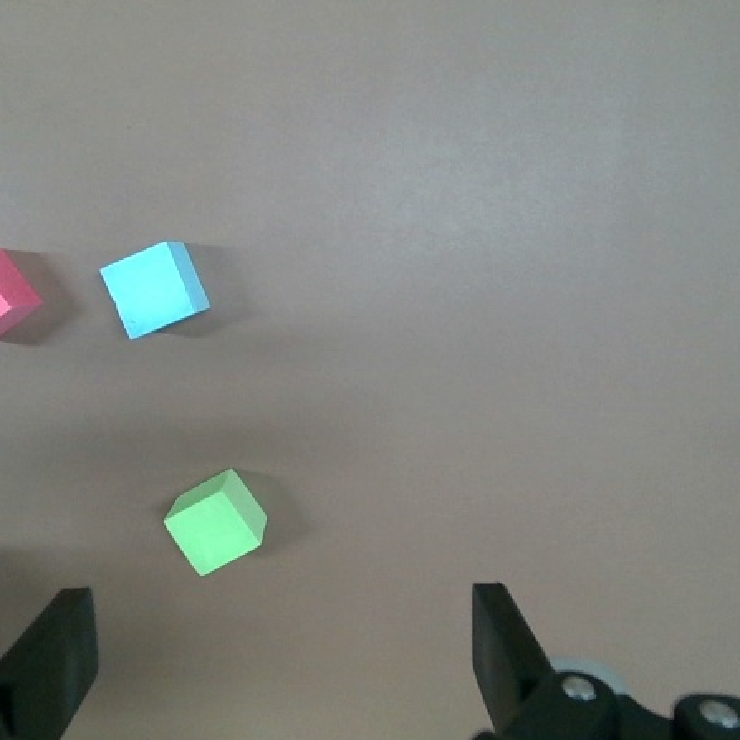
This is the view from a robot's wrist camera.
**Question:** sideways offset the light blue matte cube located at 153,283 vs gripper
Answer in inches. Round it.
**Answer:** 5 to the left

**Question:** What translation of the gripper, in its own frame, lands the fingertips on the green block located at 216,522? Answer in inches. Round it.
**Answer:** 3 to the left; 5 down; 14 forward

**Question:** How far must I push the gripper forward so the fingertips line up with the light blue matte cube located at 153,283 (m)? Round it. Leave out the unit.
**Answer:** 0.35

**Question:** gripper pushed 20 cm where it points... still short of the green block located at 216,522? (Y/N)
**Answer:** Y

